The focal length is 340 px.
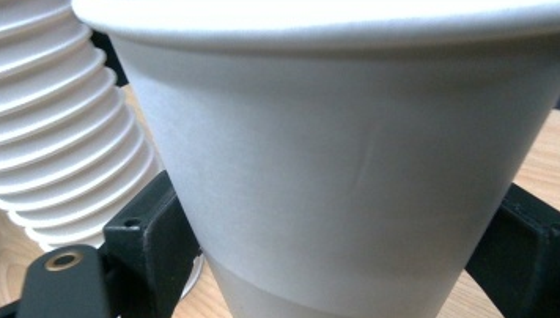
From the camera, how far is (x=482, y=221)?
0.06 metres

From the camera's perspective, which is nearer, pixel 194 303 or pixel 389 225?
pixel 389 225

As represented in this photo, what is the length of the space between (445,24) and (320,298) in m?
0.05

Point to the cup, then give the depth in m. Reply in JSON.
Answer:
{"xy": [342, 169], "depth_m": 0.045}

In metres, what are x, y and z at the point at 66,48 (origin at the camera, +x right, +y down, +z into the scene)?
(-0.108, -0.056, 0.177)

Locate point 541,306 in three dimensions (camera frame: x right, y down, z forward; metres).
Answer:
(0.052, 0.029, 0.065)

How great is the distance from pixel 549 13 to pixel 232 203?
46mm

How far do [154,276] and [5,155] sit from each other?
155 mm

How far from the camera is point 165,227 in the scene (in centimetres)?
7.3

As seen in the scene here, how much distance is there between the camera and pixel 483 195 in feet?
0.17

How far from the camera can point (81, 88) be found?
186 millimetres

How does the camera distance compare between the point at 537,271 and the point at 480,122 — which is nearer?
the point at 480,122

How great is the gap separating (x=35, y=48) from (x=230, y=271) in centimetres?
16.5

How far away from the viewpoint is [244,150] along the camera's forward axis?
1.83 inches

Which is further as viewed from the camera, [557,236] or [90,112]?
[90,112]

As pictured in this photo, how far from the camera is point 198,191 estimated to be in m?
0.06

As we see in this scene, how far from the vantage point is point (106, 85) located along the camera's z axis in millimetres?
198

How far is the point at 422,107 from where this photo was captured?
0.128 feet
